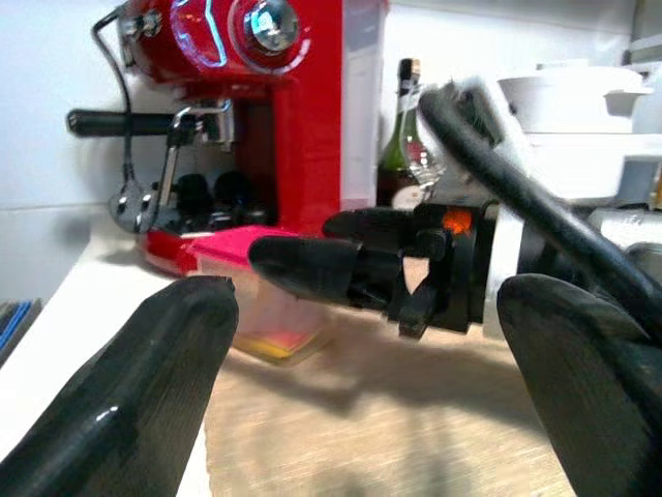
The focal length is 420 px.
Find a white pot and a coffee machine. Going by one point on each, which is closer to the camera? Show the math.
White pot: at (566, 98), depth ≈ 53.7 cm
Coffee machine: at (274, 78), depth ≈ 39.3 cm
Depths: 39.3 < 53.7
Answer: coffee machine
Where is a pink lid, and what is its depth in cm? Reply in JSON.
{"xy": [229, 245], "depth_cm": 27.8}
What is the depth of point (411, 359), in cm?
26.1
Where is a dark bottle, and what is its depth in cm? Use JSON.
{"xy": [398, 191], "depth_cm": 59.7}
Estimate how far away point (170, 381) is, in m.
0.066
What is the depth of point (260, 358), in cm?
26.3
